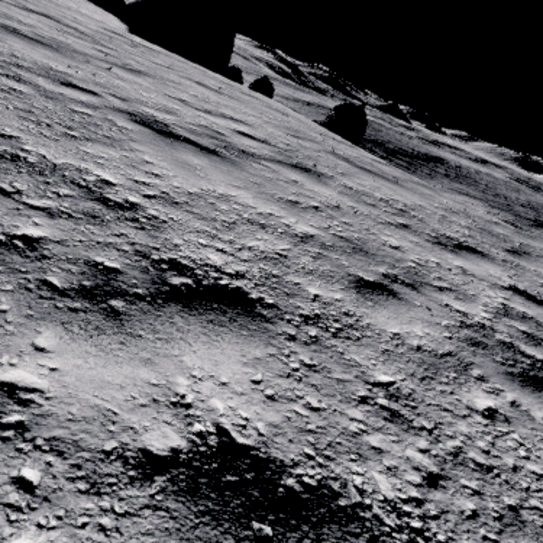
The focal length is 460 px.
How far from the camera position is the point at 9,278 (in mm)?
1778

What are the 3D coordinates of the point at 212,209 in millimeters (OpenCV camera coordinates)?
(-427, -448, 3313)

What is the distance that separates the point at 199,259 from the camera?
253cm

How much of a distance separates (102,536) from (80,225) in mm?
1657

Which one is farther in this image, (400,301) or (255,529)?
(400,301)

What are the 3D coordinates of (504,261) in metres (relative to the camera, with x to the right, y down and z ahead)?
(2.78, -0.12, 5.58)

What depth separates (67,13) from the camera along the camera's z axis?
12817mm

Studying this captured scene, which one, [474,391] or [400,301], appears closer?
[474,391]

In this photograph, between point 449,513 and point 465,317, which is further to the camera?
point 465,317

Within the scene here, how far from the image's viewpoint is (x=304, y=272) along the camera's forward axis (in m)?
2.92

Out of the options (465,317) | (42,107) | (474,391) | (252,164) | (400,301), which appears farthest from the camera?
(252,164)

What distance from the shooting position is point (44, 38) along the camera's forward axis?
742cm

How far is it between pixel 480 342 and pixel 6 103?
3977mm

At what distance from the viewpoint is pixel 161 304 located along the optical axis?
6.61ft

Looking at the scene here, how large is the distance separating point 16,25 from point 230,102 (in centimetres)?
385

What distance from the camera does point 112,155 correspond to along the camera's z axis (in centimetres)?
353

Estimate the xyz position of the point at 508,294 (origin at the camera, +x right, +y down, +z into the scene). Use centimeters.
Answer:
(219, 21, 431)

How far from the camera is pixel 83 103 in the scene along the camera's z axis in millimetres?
4623

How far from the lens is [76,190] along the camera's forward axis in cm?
273

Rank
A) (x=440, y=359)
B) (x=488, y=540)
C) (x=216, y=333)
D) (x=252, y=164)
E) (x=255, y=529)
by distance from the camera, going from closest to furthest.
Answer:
(x=255, y=529) < (x=488, y=540) < (x=216, y=333) < (x=440, y=359) < (x=252, y=164)

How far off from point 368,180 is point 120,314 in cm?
589

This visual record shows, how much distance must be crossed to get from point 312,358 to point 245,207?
5.95 feet

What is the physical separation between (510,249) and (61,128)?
5.75 metres
